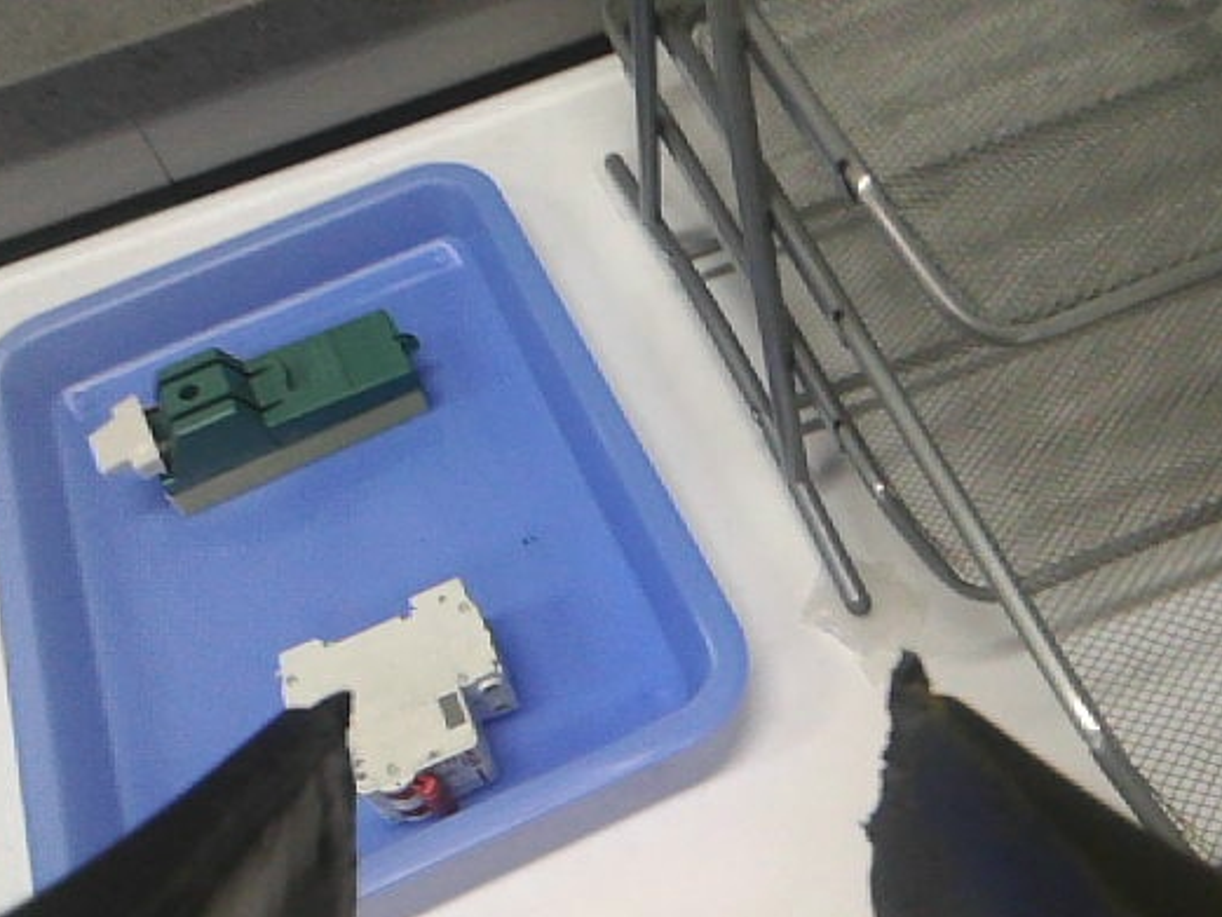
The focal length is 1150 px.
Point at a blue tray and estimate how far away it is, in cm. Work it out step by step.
Position in the image: (148, 617)
Opposite edges: (10, 684), (631, 435)
Apparent size = √((631 - 10)² + (684 - 435)²) = 669 px
Real size ≈ 25.8 cm
Depth = focal length × real size / apparent size = 1150 × 25.8 / 669 = 44.3 cm
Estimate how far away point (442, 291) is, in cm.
55.8
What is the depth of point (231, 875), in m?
0.084
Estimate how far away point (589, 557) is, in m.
0.467
